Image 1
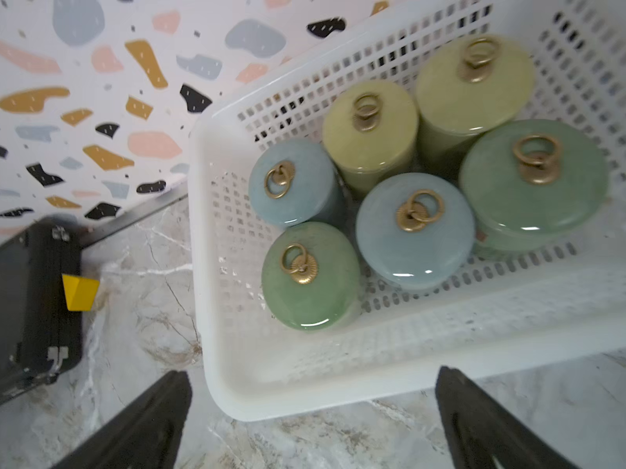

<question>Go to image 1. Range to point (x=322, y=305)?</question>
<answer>about 0.189 m</answer>
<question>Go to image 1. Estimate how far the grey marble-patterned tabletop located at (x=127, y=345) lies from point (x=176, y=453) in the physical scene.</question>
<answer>about 0.335 m</answer>
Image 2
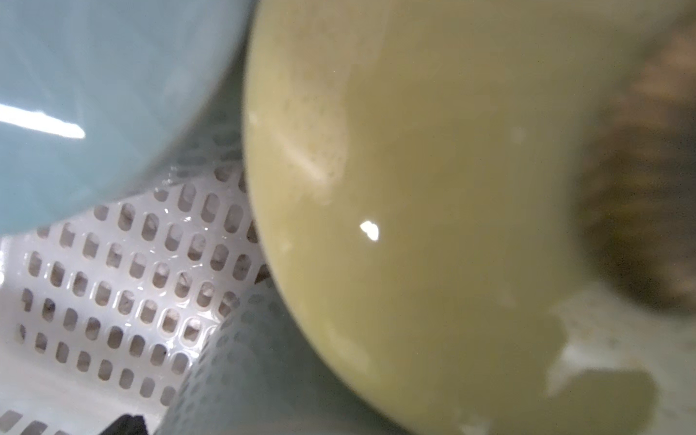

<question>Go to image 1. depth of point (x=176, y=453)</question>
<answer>about 0.092 m</answer>
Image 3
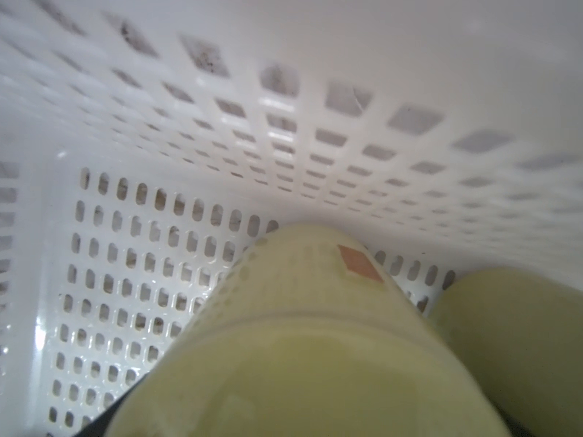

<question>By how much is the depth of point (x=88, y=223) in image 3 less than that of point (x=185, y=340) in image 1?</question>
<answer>0.197 m</answer>
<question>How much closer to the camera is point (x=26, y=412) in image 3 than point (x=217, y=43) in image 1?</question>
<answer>0.122 m</answer>
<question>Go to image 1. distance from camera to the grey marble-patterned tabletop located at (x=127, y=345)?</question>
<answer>about 0.353 m</answer>
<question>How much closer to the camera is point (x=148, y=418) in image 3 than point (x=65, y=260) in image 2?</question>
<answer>0.060 m</answer>
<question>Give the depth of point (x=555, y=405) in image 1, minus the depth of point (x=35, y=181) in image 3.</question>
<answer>0.083 m</answer>
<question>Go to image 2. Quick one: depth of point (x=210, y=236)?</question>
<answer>about 0.119 m</answer>
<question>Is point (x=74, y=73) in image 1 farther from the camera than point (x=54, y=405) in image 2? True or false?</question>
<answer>true</answer>
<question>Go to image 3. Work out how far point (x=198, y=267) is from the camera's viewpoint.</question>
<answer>about 0.131 m</answer>
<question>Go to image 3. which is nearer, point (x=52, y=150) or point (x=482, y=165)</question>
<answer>point (x=482, y=165)</answer>
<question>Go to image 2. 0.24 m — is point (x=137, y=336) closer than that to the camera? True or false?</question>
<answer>true</answer>
